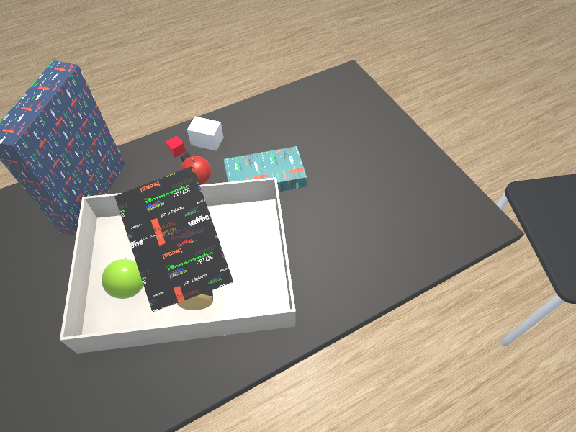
Taking pixel [191, 268] as the reference, the cube located at [176, 146] is farther away by 0.260 m.
As for the box located at [60, 145] and pixel [280, 150], the farther away is pixel [280, 150].
In camera coordinates, the book located at [173, 239] has a depth of 0.798 m.
The range from the camera to pixel [138, 306] is 0.860 m.
The book located at [173, 239] and the box located at [60, 145] sit about 0.278 m from each other.
Between the cube located at [176, 146] and pixel [280, 150], the distance is 0.246 m.
Taking depth into account, pixel [107, 237] and pixel [138, 306] are 0.181 m apart.
